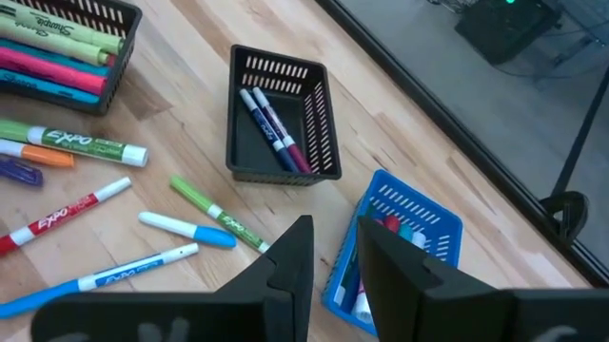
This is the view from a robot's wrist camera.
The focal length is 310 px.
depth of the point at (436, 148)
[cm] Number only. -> 45.8
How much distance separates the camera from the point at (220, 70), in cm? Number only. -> 38.1
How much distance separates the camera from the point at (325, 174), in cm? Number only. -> 32.6
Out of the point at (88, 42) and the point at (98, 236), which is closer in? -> point at (98, 236)
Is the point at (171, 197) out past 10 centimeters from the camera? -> yes
